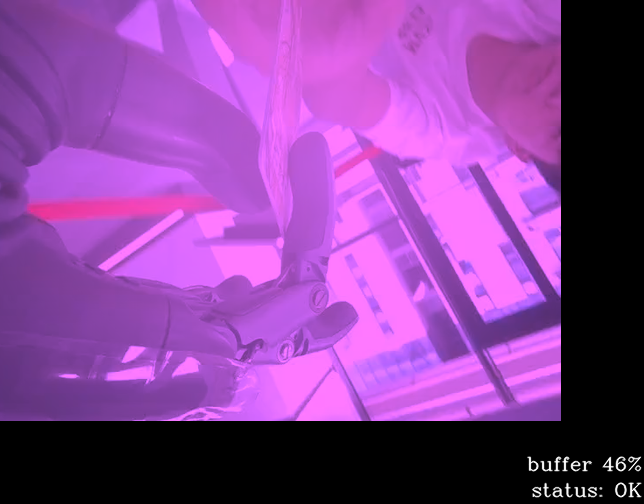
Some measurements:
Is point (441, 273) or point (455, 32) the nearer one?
Point (455, 32).
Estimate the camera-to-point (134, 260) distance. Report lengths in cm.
366 centimetres.
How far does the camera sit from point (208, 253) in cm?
334 centimetres.
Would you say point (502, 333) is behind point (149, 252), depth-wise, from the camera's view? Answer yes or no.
No.
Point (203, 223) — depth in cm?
346 centimetres.
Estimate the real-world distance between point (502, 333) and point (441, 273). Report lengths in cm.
63 centimetres.
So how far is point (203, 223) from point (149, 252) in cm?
62 centimetres.
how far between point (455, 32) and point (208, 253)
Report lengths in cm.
291 centimetres.
